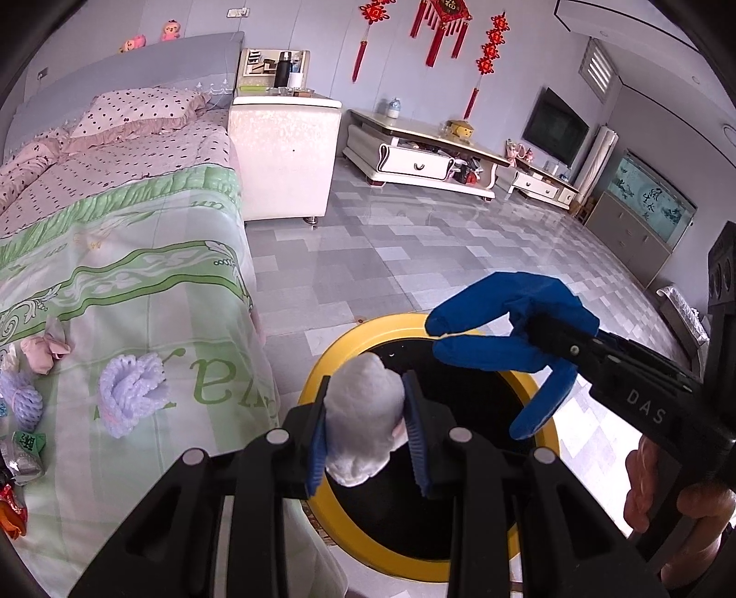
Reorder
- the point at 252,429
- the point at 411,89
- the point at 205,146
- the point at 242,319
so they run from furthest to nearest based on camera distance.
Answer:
the point at 411,89, the point at 205,146, the point at 242,319, the point at 252,429

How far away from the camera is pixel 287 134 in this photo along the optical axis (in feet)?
3.016

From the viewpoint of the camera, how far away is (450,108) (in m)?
2.109

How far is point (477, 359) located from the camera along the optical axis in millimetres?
139

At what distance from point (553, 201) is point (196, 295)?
4.448 metres

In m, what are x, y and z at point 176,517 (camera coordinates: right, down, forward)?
(-0.044, 0.047, 0.041)

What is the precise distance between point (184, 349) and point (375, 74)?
2.448m

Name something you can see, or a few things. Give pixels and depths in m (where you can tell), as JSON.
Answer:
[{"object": "purple foam net", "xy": [129, 396]}, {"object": "green bedspread", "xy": [138, 285], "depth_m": 0.265}, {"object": "glove", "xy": [529, 295], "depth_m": 0.152}, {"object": "white crumpled tissue wad", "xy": [364, 414], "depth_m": 0.096}, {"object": "white nightstand", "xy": [285, 152], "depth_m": 0.973}, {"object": "pink wad", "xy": [44, 352]}]

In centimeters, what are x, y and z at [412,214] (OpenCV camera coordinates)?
(27.1, -60.8, 164.7)

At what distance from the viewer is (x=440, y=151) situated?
1852mm

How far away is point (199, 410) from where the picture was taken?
0.203 meters

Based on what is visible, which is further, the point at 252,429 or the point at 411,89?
the point at 411,89

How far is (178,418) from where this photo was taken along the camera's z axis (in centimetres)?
19.0

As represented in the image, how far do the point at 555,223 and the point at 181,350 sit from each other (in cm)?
367.5

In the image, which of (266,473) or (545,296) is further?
(545,296)

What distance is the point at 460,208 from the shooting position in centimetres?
197.2

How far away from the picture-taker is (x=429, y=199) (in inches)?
75.67

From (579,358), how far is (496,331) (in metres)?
1.069
